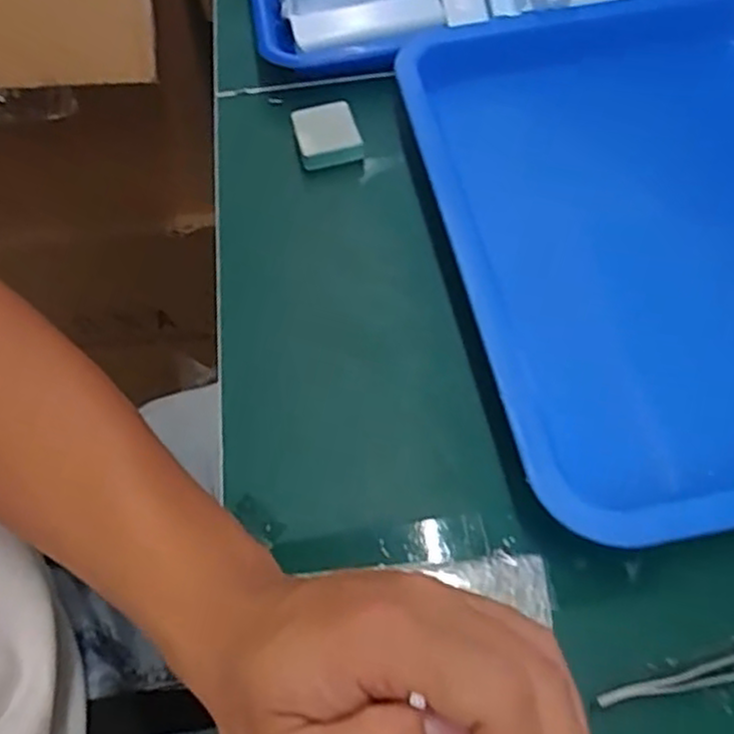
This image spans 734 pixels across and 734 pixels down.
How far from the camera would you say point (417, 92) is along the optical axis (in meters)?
0.439

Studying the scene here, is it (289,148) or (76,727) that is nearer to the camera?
(76,727)

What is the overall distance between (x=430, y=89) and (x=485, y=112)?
0.148 ft

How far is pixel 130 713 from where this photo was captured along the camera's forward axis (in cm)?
38.8

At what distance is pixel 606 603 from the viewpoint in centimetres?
30.1

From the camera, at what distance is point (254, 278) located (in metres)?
0.389

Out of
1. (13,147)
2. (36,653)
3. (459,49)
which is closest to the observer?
(36,653)

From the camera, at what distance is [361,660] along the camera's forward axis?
209 mm

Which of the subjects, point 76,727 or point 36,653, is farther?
point 76,727

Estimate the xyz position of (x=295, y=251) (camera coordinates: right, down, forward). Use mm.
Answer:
(-41, -67, 397)

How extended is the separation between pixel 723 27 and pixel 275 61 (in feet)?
0.949

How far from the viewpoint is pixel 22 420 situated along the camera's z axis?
294 millimetres

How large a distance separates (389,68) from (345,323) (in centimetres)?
18.8

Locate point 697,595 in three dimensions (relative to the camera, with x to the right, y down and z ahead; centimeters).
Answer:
(13.4, 9.2, 29.7)

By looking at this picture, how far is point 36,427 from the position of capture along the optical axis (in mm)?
295

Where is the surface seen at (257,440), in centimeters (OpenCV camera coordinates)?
(-5.3, 3.5, 34.7)

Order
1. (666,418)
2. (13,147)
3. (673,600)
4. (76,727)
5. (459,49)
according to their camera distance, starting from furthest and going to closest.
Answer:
(13,147), (666,418), (459,49), (76,727), (673,600)

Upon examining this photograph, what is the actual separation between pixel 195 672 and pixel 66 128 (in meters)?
0.537

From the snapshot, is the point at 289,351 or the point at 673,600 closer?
the point at 673,600

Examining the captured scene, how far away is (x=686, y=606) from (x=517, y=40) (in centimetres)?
34.2

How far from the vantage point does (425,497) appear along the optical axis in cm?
32.9

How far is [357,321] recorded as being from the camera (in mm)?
374

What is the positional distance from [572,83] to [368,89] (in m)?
0.137
